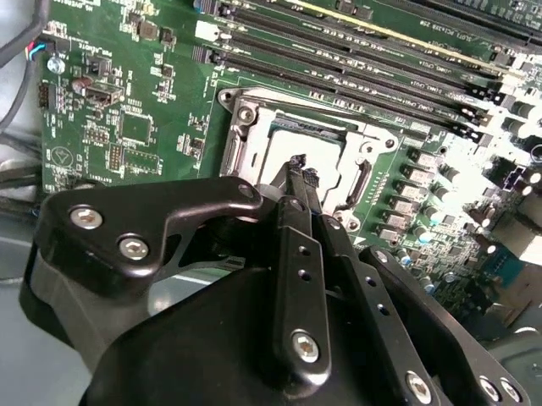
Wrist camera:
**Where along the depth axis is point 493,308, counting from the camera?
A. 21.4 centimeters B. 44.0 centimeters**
A. 21.4 centimeters

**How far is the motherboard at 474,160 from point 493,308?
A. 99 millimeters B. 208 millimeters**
A. 99 millimeters

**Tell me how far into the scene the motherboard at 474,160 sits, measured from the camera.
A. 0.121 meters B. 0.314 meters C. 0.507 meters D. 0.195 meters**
D. 0.195 meters

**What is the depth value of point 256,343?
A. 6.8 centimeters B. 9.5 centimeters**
A. 6.8 centimeters

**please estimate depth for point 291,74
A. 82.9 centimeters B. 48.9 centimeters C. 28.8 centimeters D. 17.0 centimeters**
D. 17.0 centimeters

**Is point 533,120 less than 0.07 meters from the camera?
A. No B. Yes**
A. No

